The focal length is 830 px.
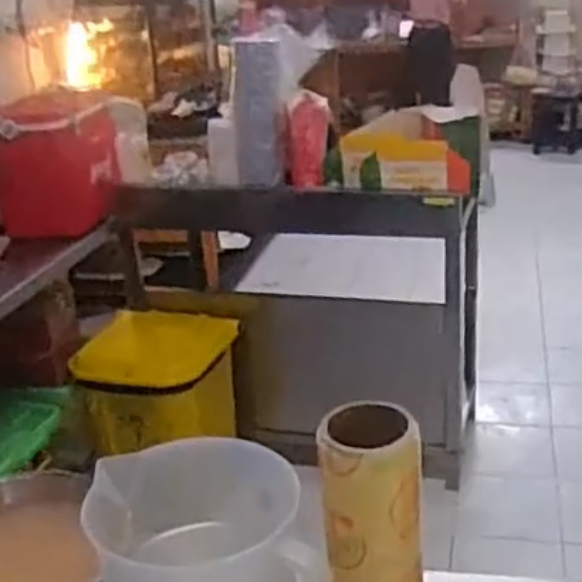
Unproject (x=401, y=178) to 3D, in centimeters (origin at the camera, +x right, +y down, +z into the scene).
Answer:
(27.2, -27.6, 204.0)

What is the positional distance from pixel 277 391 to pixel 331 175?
69.5cm

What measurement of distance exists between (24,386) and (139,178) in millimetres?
602

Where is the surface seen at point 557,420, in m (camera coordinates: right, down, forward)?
(0.892, 0.435, 2.727)

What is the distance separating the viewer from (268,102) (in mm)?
2161

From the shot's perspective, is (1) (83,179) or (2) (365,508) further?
(1) (83,179)

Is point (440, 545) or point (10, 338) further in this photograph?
point (440, 545)

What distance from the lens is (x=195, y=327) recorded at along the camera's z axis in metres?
2.213

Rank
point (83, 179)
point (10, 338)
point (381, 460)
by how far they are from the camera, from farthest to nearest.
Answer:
point (83, 179)
point (10, 338)
point (381, 460)

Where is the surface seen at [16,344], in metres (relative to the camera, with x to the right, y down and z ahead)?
(-0.629, 0.124, 1.949)

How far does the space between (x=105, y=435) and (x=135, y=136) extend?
2.570 feet

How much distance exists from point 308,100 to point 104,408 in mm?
960

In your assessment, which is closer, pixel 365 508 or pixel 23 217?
pixel 365 508

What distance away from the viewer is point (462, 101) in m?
2.203

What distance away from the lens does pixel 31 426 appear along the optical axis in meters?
2.014

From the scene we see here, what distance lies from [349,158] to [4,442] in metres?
1.100

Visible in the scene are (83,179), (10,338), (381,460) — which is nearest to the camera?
(381,460)

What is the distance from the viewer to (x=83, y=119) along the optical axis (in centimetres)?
210.2

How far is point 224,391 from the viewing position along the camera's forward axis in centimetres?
221.0

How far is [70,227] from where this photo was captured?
2167mm

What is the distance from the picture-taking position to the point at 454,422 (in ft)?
7.261

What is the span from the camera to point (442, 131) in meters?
2.202

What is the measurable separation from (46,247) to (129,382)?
1.326 feet
